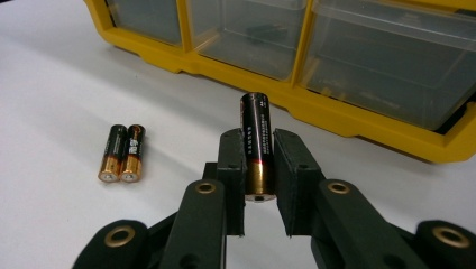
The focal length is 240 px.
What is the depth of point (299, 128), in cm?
21.4
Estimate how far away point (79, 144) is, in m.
0.20
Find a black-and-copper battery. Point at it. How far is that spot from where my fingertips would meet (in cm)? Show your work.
Where the fingertips would meet: at (256, 148), depth: about 11.2 cm
Black-and-copper battery: at (109, 172), depth: about 16.9 cm
Forward = object depth - fingertip depth = 16.9 - 11.2 = 5.7 cm
Right of the fingertips: about -9.8 cm
Down from the fingertips: about 2.0 cm
Total distance = sqrt(forward^2 + right^2 + down^2) = sqrt(5.7^2 + (-9.8)^2 + 2.0^2) = 11.5 cm
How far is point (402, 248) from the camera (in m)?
0.05
